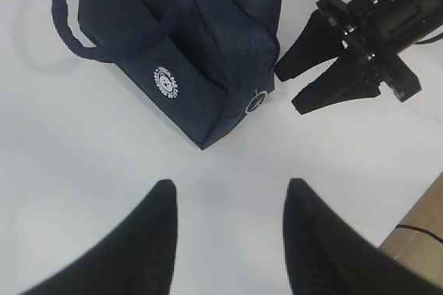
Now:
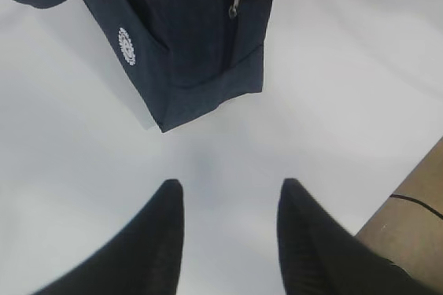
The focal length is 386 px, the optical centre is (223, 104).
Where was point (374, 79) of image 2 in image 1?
[378, 109]
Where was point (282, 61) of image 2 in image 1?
[287, 92]
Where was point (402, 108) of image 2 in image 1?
[405, 138]
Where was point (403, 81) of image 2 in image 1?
[405, 111]
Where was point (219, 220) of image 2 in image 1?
[228, 248]
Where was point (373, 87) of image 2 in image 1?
[376, 117]
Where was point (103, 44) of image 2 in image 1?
[117, 76]
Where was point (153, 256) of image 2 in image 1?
on the gripper
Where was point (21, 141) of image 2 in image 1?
[37, 168]
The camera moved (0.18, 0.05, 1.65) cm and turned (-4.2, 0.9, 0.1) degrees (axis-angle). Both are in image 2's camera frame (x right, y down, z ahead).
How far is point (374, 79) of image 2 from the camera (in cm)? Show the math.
Same point in image 1: (378, 109)
Lens distortion: small
Corrected for the turn = (378, 109) rotated by (4.2, -0.9, -0.1) degrees = (371, 80)
Shift in x = 371 − 374 = -3 px, too small to triangulate
Depth ≈ 44.5 cm
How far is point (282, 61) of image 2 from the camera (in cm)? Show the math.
Same point in image 1: (287, 92)
Lens distortion: small
Corrected for the turn = (287, 92) rotated by (4.2, -0.9, -0.1) degrees = (281, 64)
Shift in y = 64 − 61 = 3 px, too small to triangulate
Depth ≈ 44.6 cm
